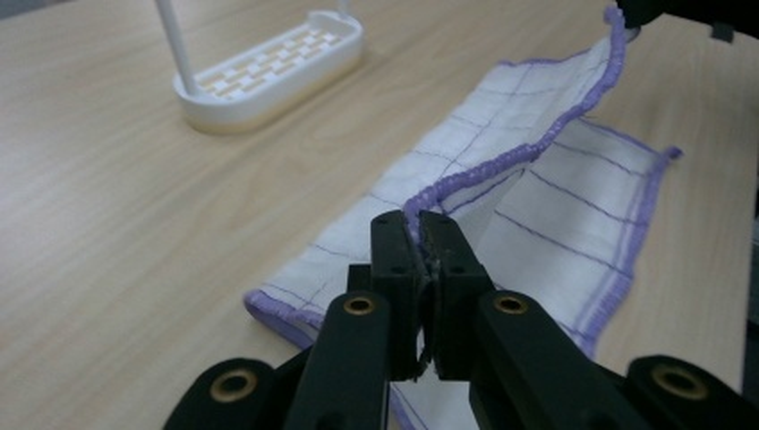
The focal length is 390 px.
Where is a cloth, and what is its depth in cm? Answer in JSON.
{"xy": [541, 180], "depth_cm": 24.9}
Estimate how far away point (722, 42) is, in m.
0.40
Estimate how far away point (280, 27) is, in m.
0.37
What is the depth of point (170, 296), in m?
0.18
